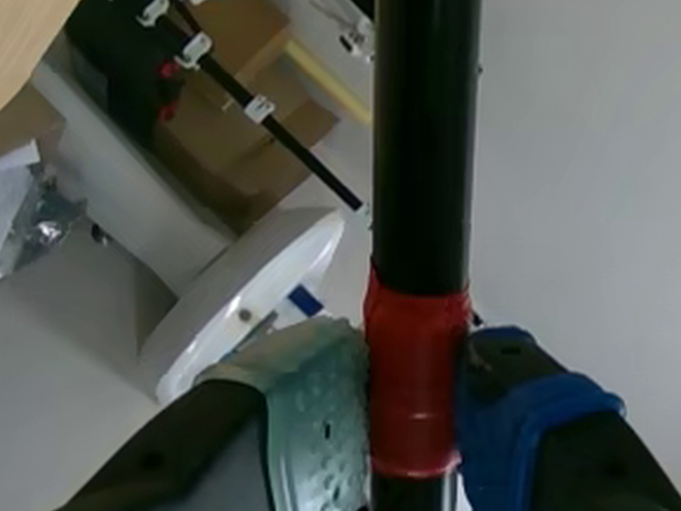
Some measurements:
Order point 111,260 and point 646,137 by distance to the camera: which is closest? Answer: Point 646,137
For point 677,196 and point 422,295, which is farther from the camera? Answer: Point 677,196
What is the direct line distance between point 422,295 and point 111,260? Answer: 2.42 metres
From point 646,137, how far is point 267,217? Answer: 0.95 metres
